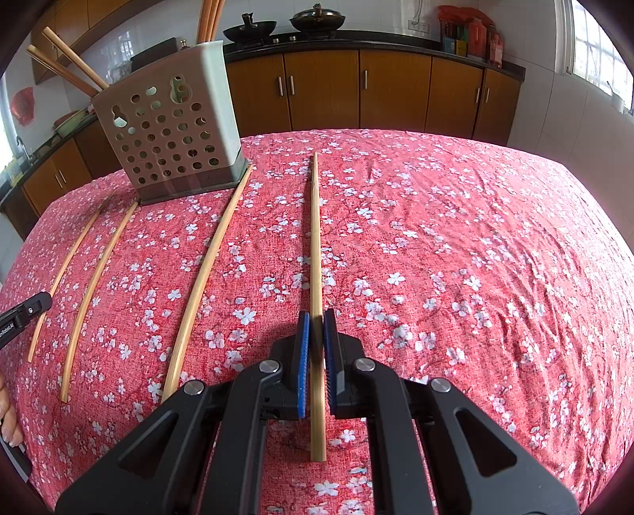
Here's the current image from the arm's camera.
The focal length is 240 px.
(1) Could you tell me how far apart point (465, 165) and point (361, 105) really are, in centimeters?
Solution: 113.3 cm
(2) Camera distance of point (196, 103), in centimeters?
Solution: 15.3 cm
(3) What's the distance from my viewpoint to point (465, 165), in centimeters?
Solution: 24.3 cm
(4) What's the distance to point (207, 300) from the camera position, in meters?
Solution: 0.142 m
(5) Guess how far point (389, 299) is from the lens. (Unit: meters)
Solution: 0.137 m
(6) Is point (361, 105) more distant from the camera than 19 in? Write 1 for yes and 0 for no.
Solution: 1
